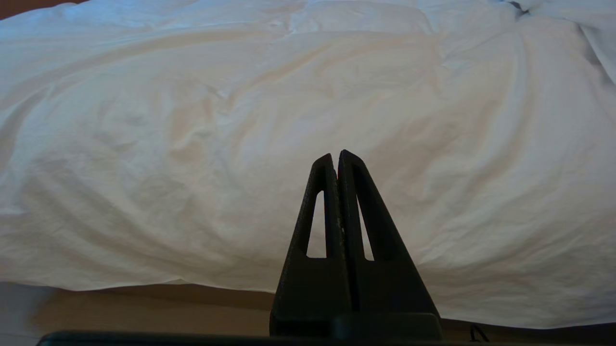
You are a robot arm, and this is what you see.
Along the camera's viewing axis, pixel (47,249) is 38.3 cm out.
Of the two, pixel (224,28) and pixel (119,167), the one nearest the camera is pixel (119,167).
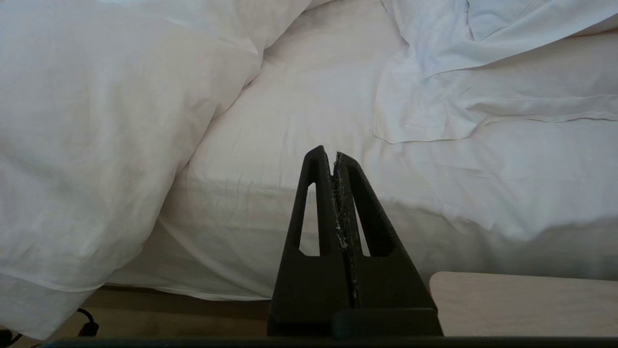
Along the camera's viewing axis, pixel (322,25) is 61.7 cm out.
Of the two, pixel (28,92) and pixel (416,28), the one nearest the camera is pixel (28,92).
